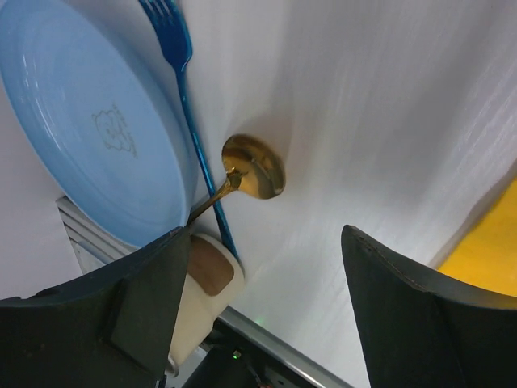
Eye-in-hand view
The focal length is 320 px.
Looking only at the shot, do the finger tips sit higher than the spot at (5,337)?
Yes
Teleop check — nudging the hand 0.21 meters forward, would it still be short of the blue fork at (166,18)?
No
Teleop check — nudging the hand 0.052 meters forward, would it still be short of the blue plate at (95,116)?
Yes
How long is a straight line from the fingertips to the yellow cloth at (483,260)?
0.099 meters
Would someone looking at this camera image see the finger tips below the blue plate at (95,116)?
Yes
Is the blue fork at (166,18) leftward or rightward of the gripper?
Left
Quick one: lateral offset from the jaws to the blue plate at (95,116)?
Left: 0.136 meters
